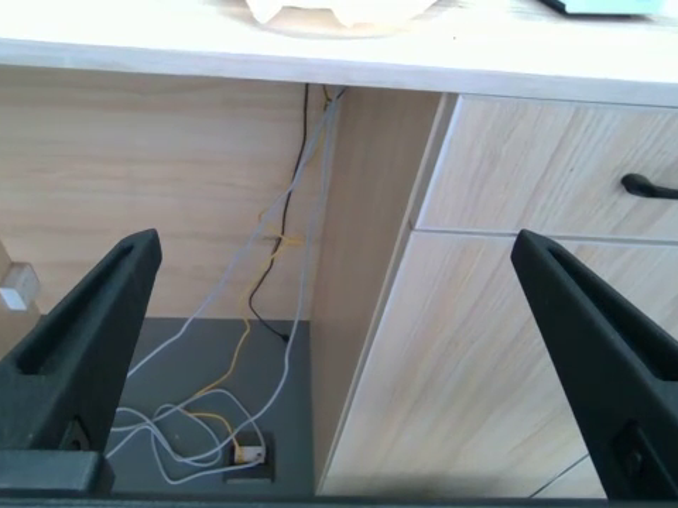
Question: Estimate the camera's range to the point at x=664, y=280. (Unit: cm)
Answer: 50.2 cm

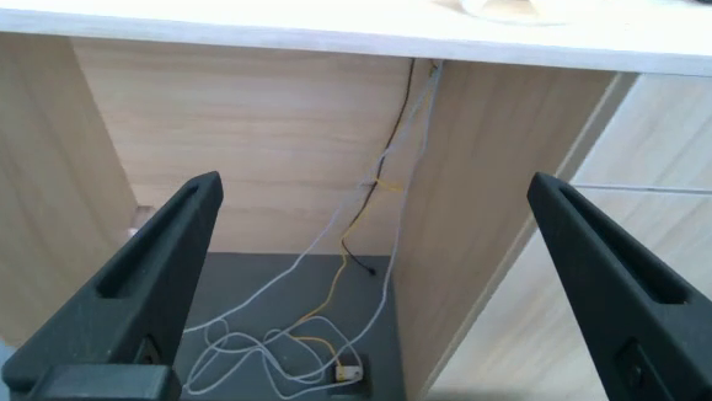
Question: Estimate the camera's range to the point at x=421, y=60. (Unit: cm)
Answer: 84.9 cm

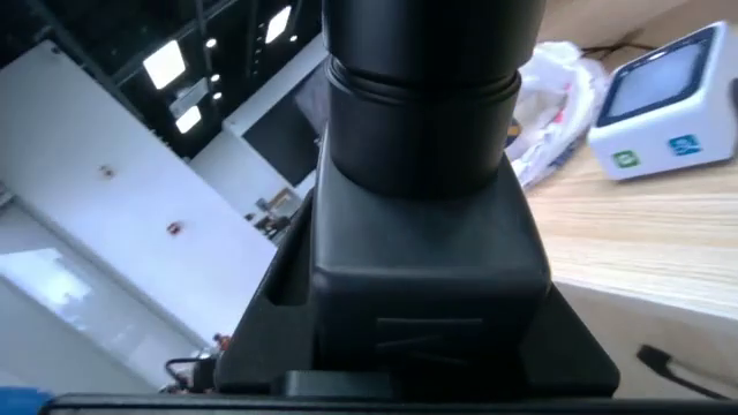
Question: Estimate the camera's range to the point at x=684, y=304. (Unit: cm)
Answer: 25.4 cm

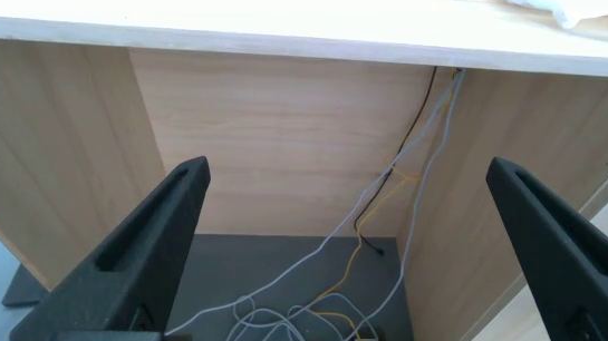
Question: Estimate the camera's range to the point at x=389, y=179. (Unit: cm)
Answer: 110.5 cm

